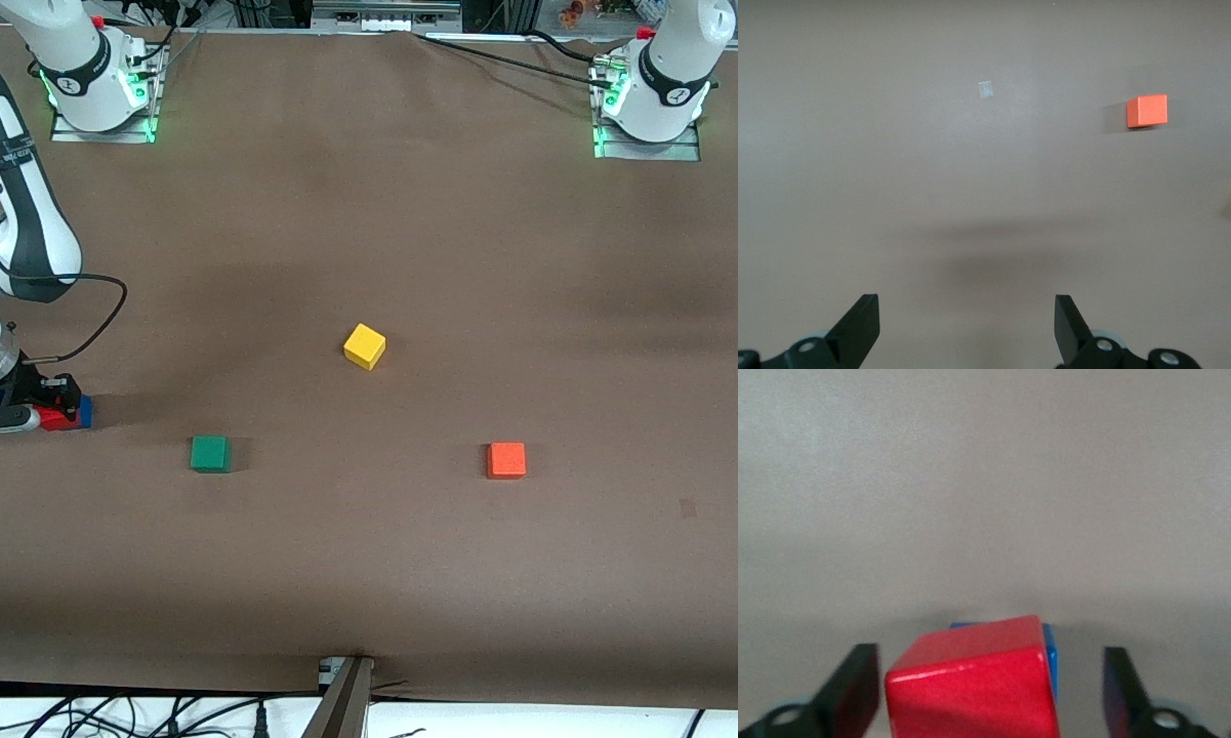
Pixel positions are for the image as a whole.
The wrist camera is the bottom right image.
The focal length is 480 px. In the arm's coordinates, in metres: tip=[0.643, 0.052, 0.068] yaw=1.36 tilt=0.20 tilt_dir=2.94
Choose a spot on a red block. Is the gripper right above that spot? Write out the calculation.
Red block: pixel (973, 706)
Where the gripper would land: (994, 666)
Error right in the picture ≈ -0.004 m
Error up in the picture ≈ -0.004 m
Picture right, in the arm's axes = (cos(yaw), sin(yaw)) = (cos(1.36), sin(1.36)) = (0.209, 0.978)
Picture up, in the arm's axes = (-sin(yaw), cos(yaw)) = (-0.978, 0.209)
Move = error right * picture right + error up * picture up = -0.004 * (0.209, 0.978) + (-0.004) * (-0.978, 0.209) = (0.003, -0.005) m
Goal = tip + move = (0.643, 0.052) + (0.003, -0.005) = (0.646, 0.047) m
Distance to move = sqrt(0.003^2 + (-0.005)^2) = 0.006 m
Lined up (within 0.02 m)? 0.006 < 0.02, so yes
